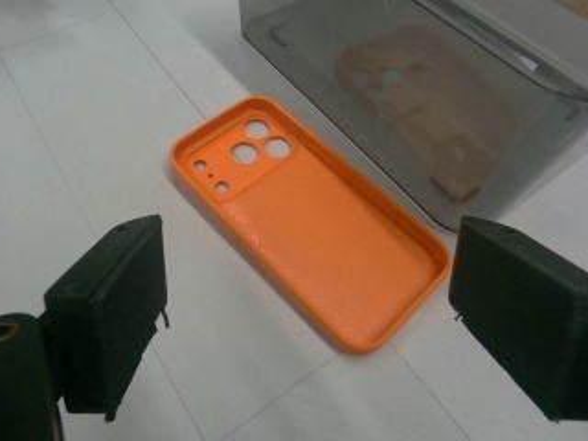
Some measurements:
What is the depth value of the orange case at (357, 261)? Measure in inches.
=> 8.2 inches
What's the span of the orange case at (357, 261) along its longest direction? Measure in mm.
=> 156 millimeters
